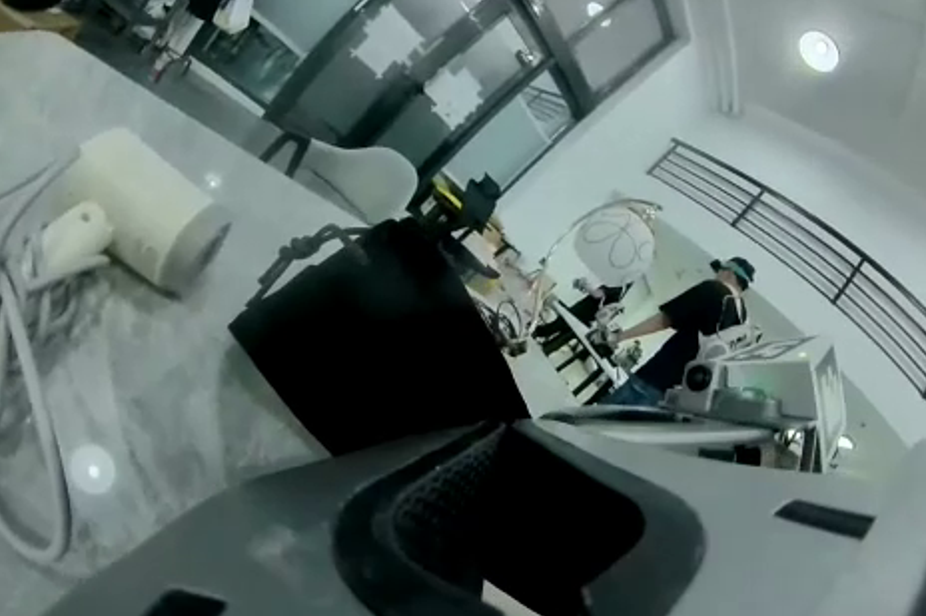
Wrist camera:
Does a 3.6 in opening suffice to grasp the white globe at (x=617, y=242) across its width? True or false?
False.
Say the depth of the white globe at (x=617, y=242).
44.2 cm.
